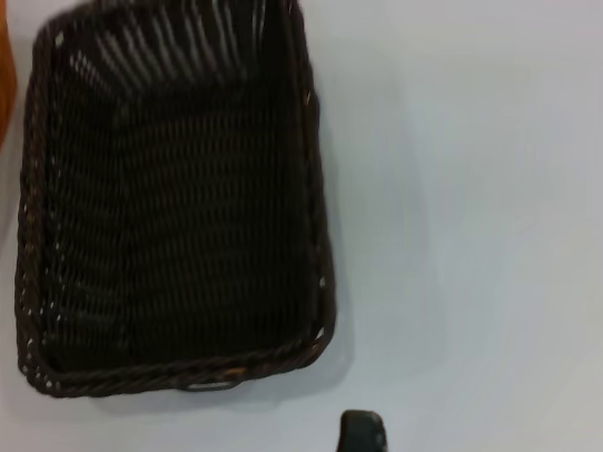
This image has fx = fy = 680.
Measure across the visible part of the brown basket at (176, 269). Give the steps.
Real size ≈ 20.9 cm
Edges: (20, 203), (321, 185)
Size in pixels = √((321 - 20)² + (203 - 185)²) = 302 px
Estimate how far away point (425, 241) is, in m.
0.520
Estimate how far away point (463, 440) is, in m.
0.468
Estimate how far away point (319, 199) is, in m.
0.438
